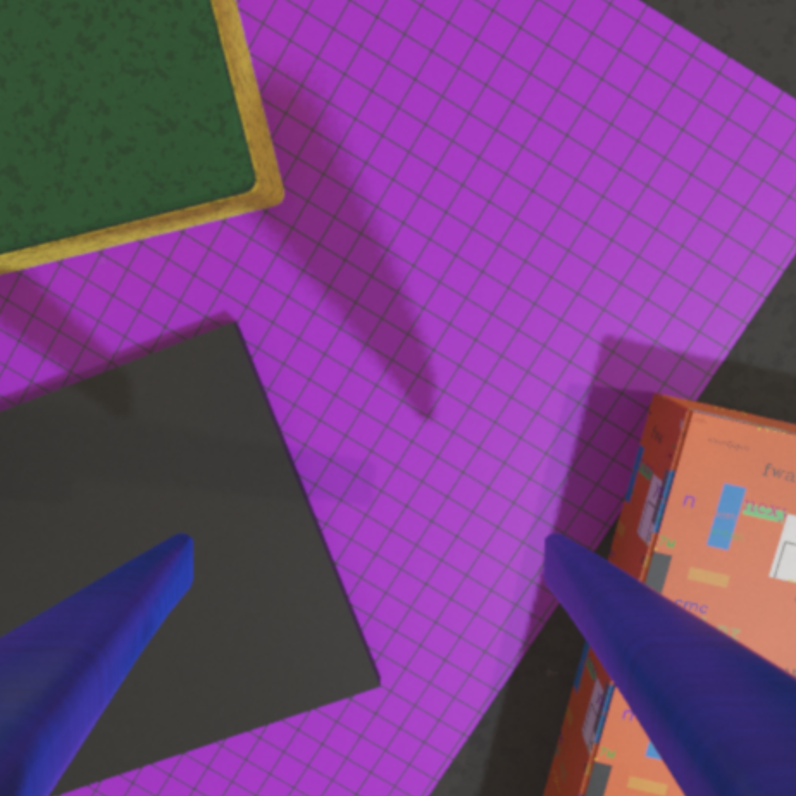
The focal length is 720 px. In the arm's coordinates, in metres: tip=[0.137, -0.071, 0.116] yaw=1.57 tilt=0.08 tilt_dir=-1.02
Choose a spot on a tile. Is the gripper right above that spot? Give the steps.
Tile: pixel (114, 498)
Where the gripper would land: (382, 492)
Gap right in the picture ≈ -0.071 m
Gap up in the picture ≈ -0.002 m
Picture right, in the arm's axes = (cos(yaw), sin(yaw)) = (cos(1.57), sin(1.57)) = (0.001, 1.000)
Picture up, in the arm's axes = (-sin(yaw), cos(yaw)) = (-1.000, 0.001)
Move = gap right * picture right + gap up * picture up = -0.071 * (0.001, 1.000) + (-0.002) * (-1.000, 0.001) = (0.002, -0.071) m
Goal = tip + move = (0.137, -0.071) + (0.002, -0.071) = (0.139, -0.142) m
Distance to move = sqrt(0.002^2 + (-0.071)^2) = 0.071 m
Lined up (within 0.02 m)? 0.071 >= 0.02, so no
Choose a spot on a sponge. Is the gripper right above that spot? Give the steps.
Sponge: pixel (80, 87)
Where the gripper would land: (382, 492)
Gap right in the picture ≈ -0.060 m
Gap up in the picture ≈ 0.097 m
Picture right, in the arm's axes = (cos(yaw), sin(yaw)) = (cos(1.57), sin(1.57)) = (0.001, 1.000)
Picture up, in the arm's axes = (-sin(yaw), cos(yaw)) = (-1.000, 0.001)
Move = gap right * picture right + gap up * picture up = -0.060 * (0.001, 1.000) + 0.097 * (-1.000, 0.001) = (-0.097, -0.060) m
Goal = tip + move = (0.137, -0.071) + (-0.097, -0.060) = (0.040, -0.131) m
Distance to move = sqrt((-0.097)^2 + (-0.060)^2) = 0.114 m
Lined up (within 0.02 m)? 0.114 >= 0.02, so no
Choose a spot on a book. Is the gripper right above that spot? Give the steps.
Book: pixel (741, 567)
Where the gripper would land: (382, 492)
Gap right in the picture ≈ 0.086 m
Gap up in the picture ≈ -0.009 m
Picture right, in the arm's axes = (cos(yaw), sin(yaw)) = (cos(1.57), sin(1.57)) = (0.001, 1.000)
Picture up, in the arm's axes = (-sin(yaw), cos(yaw)) = (-1.000, 0.001)
Move = gap right * picture right + gap up * picture up = 0.086 * (0.001, 1.000) + (-0.009) * (-1.000, 0.001) = (0.009, 0.086) m
Goal = tip + move = (0.137, -0.071) + (0.009, 0.086) = (0.146, 0.015) m
Distance to move = sqrt(0.009^2 + 0.086^2) = 0.086 m
Lined up (within 0.02 m)? 0.086 >= 0.02, so no
